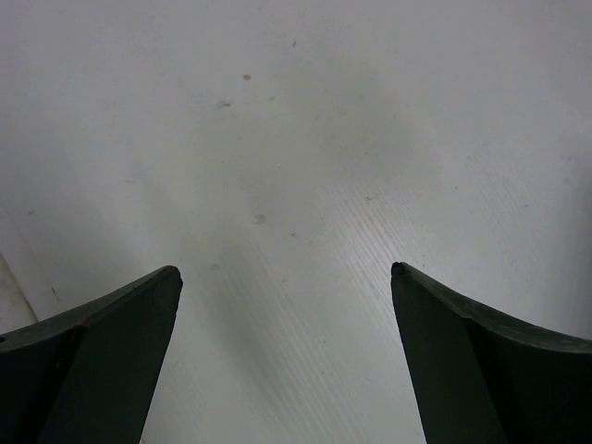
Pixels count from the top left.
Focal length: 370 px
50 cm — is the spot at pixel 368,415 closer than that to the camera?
Yes
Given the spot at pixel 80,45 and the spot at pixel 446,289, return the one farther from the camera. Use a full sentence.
Of the spot at pixel 80,45 and the spot at pixel 446,289, the more distant from the viewpoint is the spot at pixel 80,45.
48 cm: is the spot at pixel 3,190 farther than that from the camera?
No
